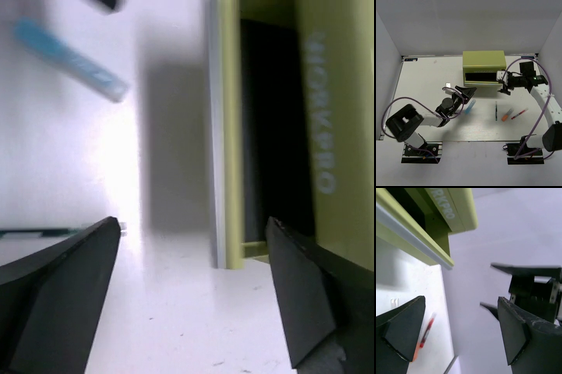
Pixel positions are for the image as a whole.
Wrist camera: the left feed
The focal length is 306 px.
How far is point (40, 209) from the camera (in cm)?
30.3
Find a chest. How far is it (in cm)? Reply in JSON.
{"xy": [353, 132], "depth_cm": 21.8}
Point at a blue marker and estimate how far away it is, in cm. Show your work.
Location: (72, 61)
Edge pixels: (63, 70), (76, 51)
Apparent span = √((76 − 63)² + (70 − 51)²) = 23 px
Physical span ≈ 2.4 cm
Distance = focal length × physical span / apparent span = 306 × 2.4 / 23 = 31.9 cm
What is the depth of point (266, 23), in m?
0.316
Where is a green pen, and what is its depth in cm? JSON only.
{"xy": [21, 232], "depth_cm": 29.4}
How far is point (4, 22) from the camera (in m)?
0.295
